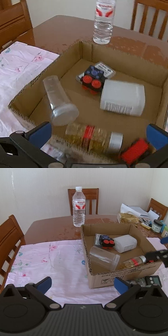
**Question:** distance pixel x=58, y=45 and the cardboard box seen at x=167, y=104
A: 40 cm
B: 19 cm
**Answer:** A: 40 cm

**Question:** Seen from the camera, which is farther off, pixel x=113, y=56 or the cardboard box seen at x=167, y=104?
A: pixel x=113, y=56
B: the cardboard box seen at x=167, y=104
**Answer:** A: pixel x=113, y=56

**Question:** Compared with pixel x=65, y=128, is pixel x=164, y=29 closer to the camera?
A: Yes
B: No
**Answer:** B: No

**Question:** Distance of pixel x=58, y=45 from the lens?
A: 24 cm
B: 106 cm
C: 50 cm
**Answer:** C: 50 cm

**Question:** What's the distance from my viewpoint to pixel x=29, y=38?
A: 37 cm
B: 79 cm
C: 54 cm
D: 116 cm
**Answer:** C: 54 cm

